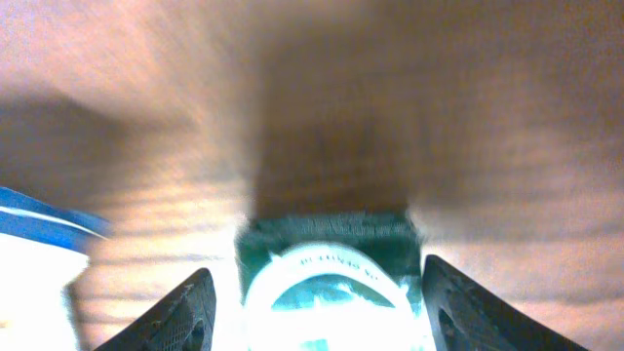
> Taking 60 millimeters as the threshold, is pixel (24, 85) beyond it from the camera?
Yes
> What is the depth value of pixel (113, 63)? A rough figure will do.
129 millimeters
> how about pixel (486, 175), is it farther than 54 millimeters from the camera
Yes
